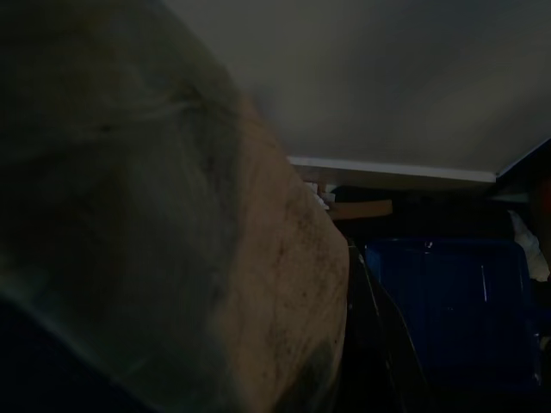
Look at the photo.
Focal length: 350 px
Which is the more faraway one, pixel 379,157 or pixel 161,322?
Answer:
pixel 379,157
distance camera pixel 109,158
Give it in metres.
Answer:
0.060 m
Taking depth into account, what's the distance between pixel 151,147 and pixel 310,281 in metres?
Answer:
0.039 m
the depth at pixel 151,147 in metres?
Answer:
0.065 m
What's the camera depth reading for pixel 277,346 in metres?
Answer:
0.060 m
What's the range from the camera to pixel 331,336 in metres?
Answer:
0.066 m
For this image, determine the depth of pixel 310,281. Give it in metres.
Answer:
0.067 m
